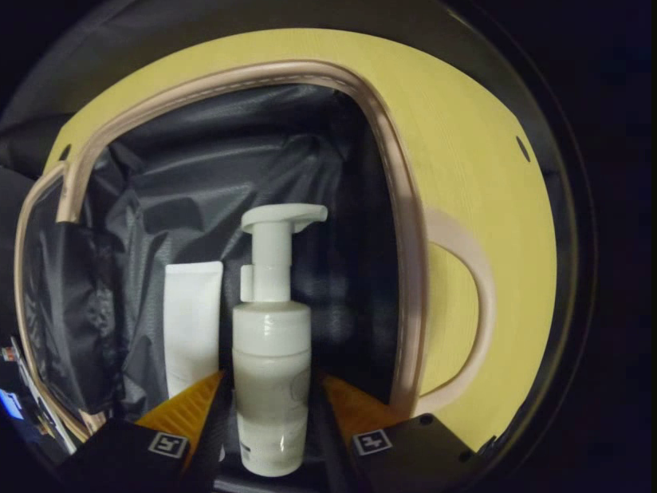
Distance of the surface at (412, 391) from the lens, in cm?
The camera is 9.7 centimeters from the surface at (412, 391).
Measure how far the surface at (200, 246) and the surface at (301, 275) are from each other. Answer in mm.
Looks like 80 millimeters.
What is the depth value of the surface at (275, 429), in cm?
It's about 10.0 centimeters away.
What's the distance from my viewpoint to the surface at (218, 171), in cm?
Close to 18.2 centimeters.
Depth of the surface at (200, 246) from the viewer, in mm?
Looks like 175 millimeters.
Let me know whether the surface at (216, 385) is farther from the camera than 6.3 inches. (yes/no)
no
